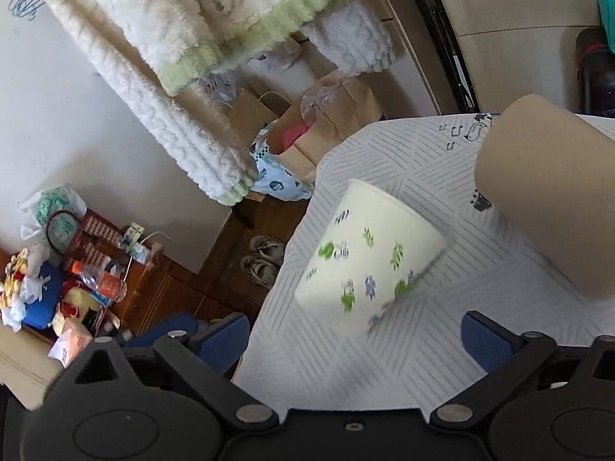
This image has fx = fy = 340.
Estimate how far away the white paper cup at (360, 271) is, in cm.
19.0
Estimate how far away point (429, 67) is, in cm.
93.1
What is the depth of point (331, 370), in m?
0.217
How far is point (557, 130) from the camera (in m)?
0.138
